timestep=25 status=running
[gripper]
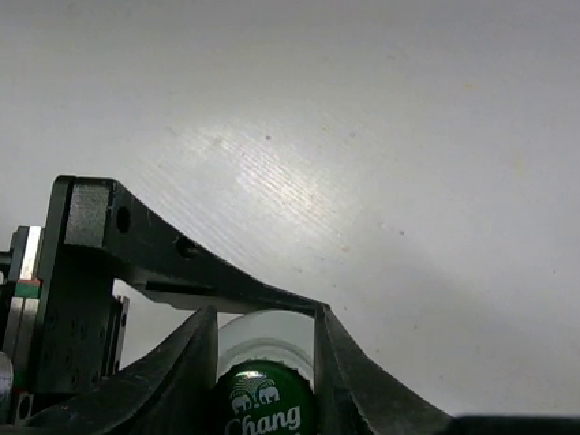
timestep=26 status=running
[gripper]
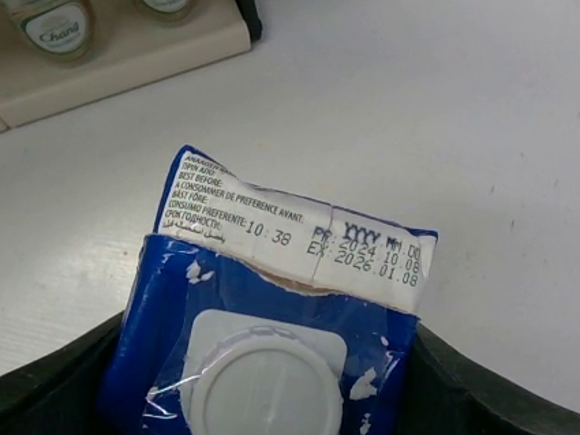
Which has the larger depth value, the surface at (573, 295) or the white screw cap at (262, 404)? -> It would be the surface at (573, 295).
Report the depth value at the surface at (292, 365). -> The camera is 9.4 cm from the surface at (292, 365).
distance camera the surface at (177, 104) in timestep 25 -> Its depth is about 42.8 cm.
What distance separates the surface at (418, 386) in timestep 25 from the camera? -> 36.8 cm or so.
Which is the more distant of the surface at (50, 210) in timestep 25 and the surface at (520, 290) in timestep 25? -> Looks like the surface at (520, 290) in timestep 25.
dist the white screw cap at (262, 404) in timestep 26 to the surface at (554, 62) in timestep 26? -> About 54.3 cm.
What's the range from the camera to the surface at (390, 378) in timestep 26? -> Maybe 10.8 cm.
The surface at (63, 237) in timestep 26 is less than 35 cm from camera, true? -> No.
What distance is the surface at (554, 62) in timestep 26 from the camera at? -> Roughly 53.2 cm from the viewpoint.
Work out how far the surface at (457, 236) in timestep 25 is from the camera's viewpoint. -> I'd estimate 38.4 cm.
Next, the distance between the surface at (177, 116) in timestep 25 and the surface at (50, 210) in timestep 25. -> Best guess: 28.9 cm.
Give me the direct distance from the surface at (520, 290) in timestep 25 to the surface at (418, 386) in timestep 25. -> Looks like 9.8 cm.
